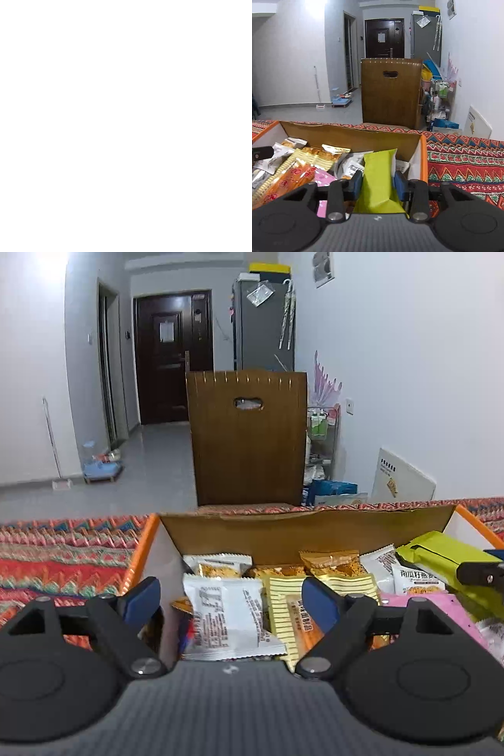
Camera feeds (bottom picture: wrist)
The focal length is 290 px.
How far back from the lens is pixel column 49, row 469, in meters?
2.151 m.
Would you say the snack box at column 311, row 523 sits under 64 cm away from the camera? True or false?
True.
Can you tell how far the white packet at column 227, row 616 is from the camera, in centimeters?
18.4 cm.
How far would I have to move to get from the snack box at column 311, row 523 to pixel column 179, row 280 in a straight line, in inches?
180.1 in.
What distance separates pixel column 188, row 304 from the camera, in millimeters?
3471 mm.
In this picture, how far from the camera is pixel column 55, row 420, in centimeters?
198.0 cm.
